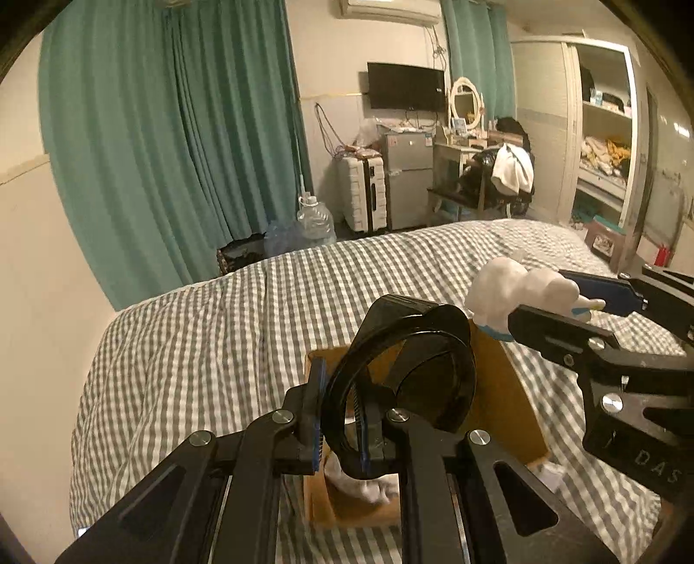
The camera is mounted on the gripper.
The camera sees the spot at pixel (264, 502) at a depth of 0.04 m.
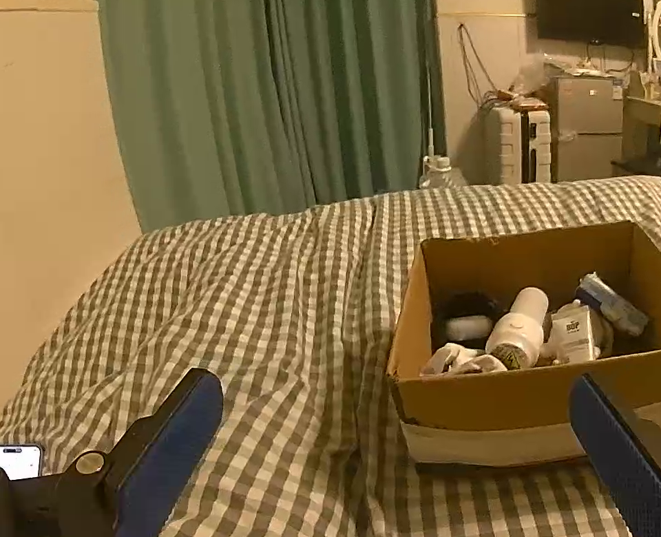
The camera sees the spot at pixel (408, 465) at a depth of 0.28 m.
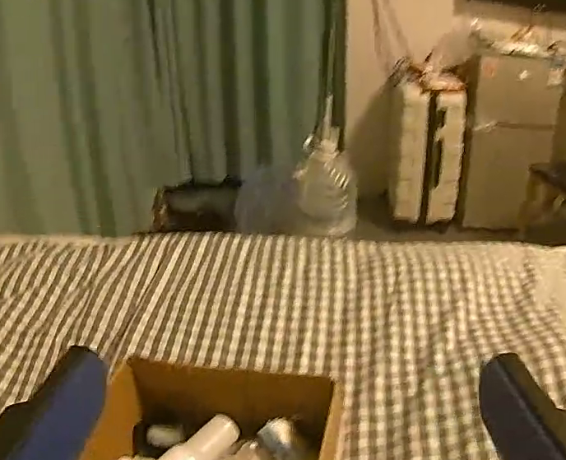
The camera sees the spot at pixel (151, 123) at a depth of 2.32 m.
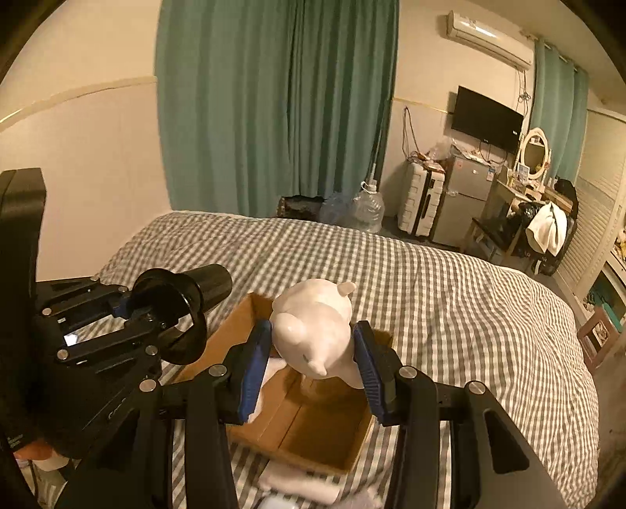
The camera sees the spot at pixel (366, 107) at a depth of 1.79 m.
